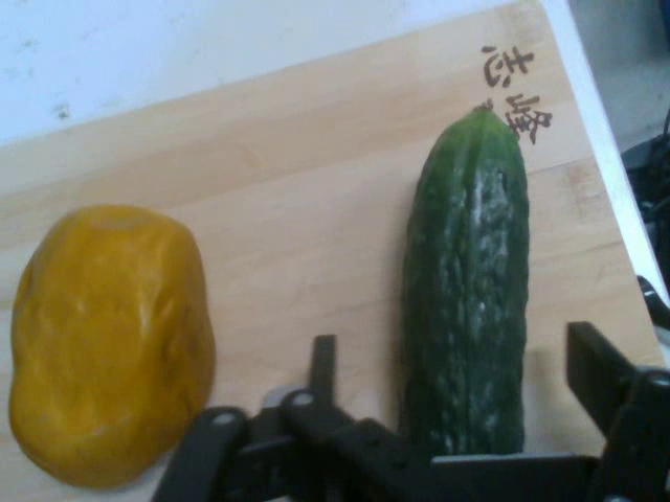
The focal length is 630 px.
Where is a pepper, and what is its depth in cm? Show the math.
Pixel: (105, 340)
Edge pixels: (13, 344), (215, 350)
Size in the image = sqrt((215 - 13)^2 + (350 - 344)^2) = 202 px
Physical size ≈ 6.4 cm
Depth = focal length * physical size / size in the image = 630 * 6.4 / 202 = 20.0 cm
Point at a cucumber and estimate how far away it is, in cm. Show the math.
Pixel: (466, 304)
Edge pixels: (402, 278), (528, 281)
Size in the image = sqrt((528 - 402)^2 + (281 - 278)^2) = 126 px
Physical size ≈ 3.9 cm
Depth = focal length * physical size / size in the image = 630 * 3.9 / 126 = 19.5 cm
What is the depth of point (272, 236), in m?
0.250
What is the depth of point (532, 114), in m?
0.247
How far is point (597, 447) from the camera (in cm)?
21.8
